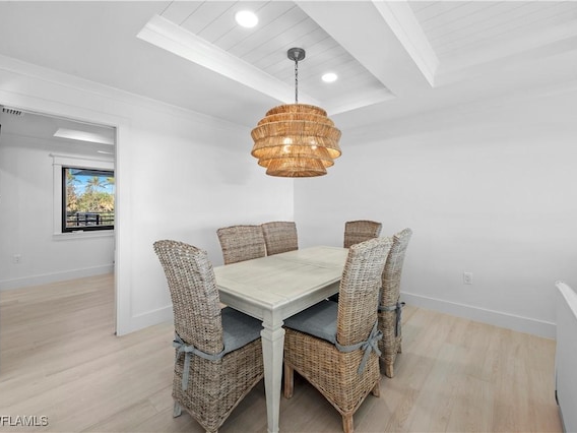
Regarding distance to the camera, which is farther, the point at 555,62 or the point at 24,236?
the point at 24,236

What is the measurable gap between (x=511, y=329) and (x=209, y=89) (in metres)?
3.72

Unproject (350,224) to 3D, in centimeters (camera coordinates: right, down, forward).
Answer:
(75, 9, 325)

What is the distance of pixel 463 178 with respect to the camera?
2906 millimetres

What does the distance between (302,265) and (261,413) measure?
1029mm

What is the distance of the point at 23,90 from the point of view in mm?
2263

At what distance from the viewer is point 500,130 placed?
2.68m

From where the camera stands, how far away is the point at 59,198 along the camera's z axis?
4754mm

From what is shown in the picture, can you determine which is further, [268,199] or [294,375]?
[268,199]

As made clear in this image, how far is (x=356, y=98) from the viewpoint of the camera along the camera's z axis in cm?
305

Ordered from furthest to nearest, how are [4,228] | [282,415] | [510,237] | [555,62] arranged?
1. [4,228]
2. [510,237]
3. [555,62]
4. [282,415]

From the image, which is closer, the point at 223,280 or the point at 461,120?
the point at 223,280

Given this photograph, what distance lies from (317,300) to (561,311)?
139 centimetres

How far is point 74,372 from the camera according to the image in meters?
2.18

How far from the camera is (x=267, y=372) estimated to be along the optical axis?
1.49m

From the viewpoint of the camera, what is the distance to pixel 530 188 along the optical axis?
253 centimetres

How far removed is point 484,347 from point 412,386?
970 millimetres

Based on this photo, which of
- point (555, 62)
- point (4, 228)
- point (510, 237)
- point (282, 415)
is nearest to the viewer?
point (282, 415)

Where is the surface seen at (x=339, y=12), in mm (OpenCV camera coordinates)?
(296, -1154, 1555)

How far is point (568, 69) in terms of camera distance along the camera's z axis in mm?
2108

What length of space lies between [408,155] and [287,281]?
2374 millimetres

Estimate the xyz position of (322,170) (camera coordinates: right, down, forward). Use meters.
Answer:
(0.28, -0.37, 2.19)

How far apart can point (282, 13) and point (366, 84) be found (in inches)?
52.0
